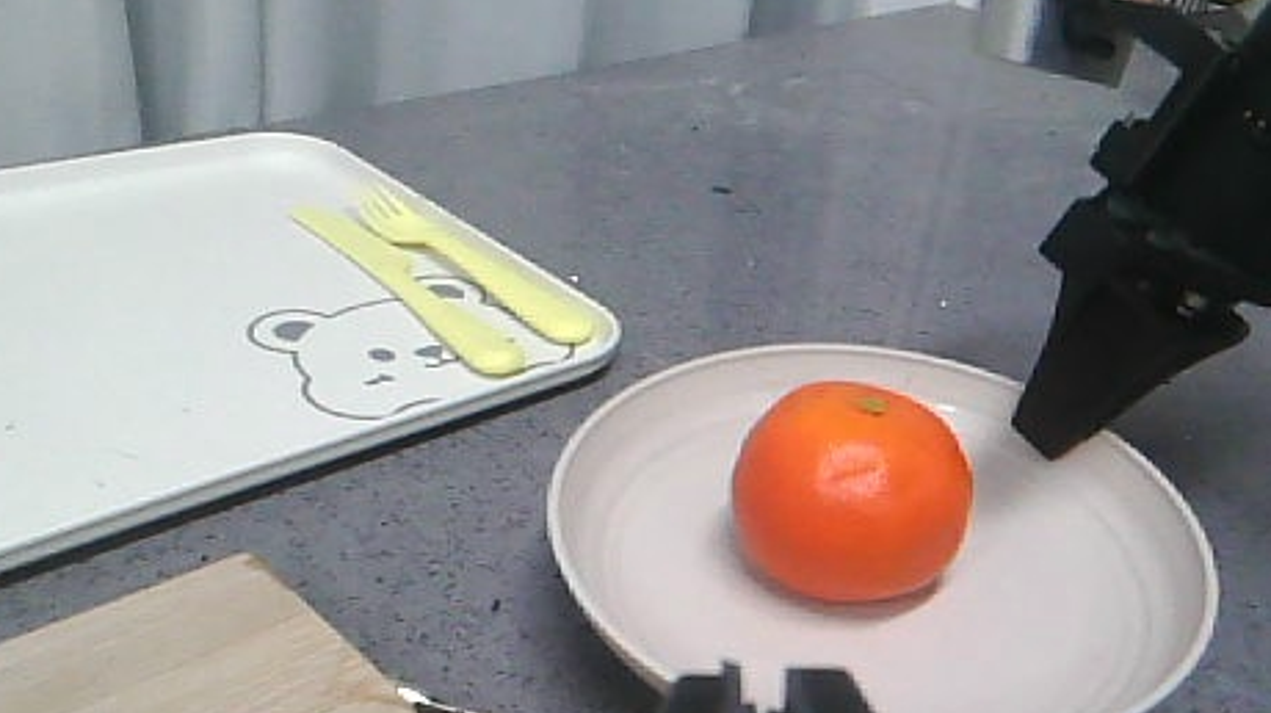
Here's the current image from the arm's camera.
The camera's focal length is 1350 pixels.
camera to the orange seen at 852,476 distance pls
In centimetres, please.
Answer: around 39 cm
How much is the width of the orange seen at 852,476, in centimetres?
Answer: around 7 cm
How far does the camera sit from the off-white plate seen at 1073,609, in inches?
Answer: around 17 in
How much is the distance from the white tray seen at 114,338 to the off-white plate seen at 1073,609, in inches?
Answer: around 14 in
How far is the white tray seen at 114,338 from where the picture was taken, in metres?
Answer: around 0.51 m
